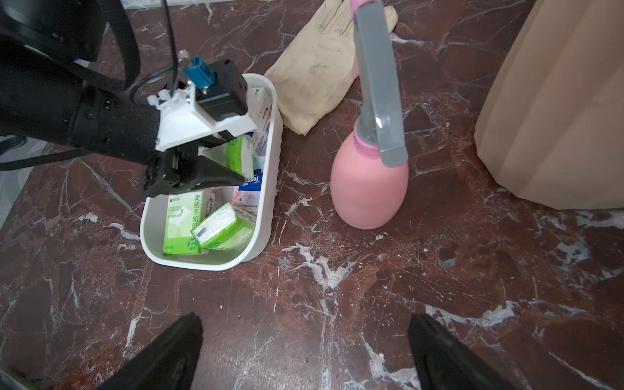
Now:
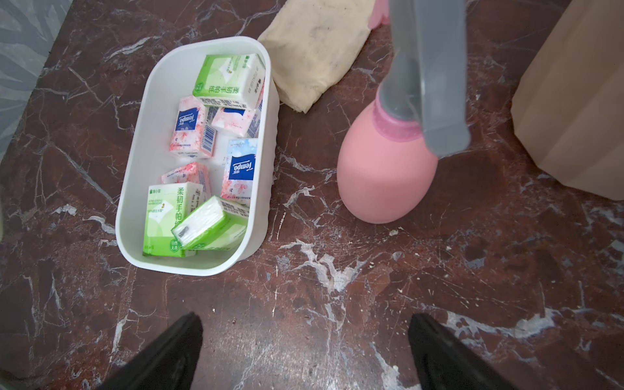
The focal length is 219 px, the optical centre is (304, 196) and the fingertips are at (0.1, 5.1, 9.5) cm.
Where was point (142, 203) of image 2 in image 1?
[163, 210]
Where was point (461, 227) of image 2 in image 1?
[436, 232]
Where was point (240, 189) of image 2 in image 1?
[248, 198]
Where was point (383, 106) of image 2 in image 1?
[358, 134]
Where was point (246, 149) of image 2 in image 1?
[254, 165]
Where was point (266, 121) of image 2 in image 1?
[272, 142]
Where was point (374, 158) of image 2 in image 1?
[356, 172]
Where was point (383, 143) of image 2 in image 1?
[362, 161]
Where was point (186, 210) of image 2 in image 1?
[201, 214]
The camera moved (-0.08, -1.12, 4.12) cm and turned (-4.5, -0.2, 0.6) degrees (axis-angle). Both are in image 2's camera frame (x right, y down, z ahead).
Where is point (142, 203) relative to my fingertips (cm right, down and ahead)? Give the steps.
In image 1: (163, 210)
Lens distortion: small
Corrected for the turn = (163, 210) rotated by (4.5, 0.2, -0.6) degrees = (164, 194)
Shift in x = 164 − 142 = 22 px
Pixels from centre = 164 − 304 = -140 px
Depth = (focal length × move right − pixels from centre × move ahead) ÷ shift = (219 × (-0.08) − (-140) × 4.12) ÷ 22 = (-17.52 − (-576.8)) ÷ 22 = 559.28 ÷ 22 = 25.4 cm
Right of the camera = (x − centre x) × depth ÷ focal length = (142 − 304) × 25.4 ÷ 219 = -18.8 cm
Down from the camera = (y − centre y) × depth ÷ focal length = (203 − 196) × 25.4 ÷ 219 = 0.8 cm
Offset = (right, down, depth) − fingertips = (-18.8, 0.8, 25.4) − (0.1, 5.1, 9.5) = (-18.9, -4.3, 15.9) cm
Between the fingers? no
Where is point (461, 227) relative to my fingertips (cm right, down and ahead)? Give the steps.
In image 1: (436, 232)
Lens distortion: small
Corrected for the turn = (436, 232) rotated by (4.5, 0.2, -0.6) degrees = (436, 213)
Shift in x = 436 − 461 = -25 px
Pixels from centre = 436 − 304 = 132 px
Depth = (focal length × move right − pixels from centre × move ahead) ÷ shift = (219 × (-0.08) − 132 × 4.12) ÷ (-25) = (-17.52 − 543.84) ÷ (-25) = -561.36 ÷ (-25) = 22.5 cm
Right of the camera ≈ 16.2 cm
Down from the camera ≈ 3.0 cm
Offset = (right, down, depth) − fingertips = (16.2, 3.0, 22.5) − (0.1, 5.1, 9.5) = (16.1, -2.1, 13.0) cm
Between the fingers? no
